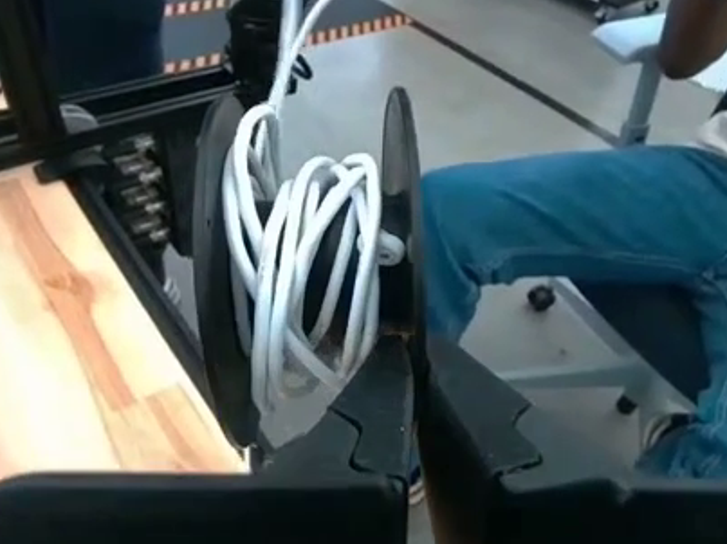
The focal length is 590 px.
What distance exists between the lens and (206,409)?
0.384 metres

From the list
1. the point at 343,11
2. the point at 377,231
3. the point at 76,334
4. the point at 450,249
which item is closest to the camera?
the point at 377,231

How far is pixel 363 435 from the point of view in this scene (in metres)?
0.066

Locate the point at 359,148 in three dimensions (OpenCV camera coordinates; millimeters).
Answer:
(-13, -403, 1899)

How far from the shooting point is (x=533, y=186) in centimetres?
63.6

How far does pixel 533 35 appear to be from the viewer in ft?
8.853

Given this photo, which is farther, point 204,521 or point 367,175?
point 367,175

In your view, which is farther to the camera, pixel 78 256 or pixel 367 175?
pixel 78 256

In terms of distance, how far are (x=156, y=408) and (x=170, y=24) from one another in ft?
7.710

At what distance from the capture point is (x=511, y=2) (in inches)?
117.32

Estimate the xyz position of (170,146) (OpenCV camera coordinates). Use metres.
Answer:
(-0.208, -0.135, 0.622)

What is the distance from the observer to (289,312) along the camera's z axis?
0.348ft

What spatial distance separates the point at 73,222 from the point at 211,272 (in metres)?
0.445

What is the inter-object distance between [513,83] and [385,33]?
2.067 ft

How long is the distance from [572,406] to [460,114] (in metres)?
1.224

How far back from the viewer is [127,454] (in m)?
0.356

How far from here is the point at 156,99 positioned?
631mm

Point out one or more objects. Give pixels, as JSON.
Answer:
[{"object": "white cord", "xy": [303, 247]}, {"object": "white cable", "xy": [392, 256]}]
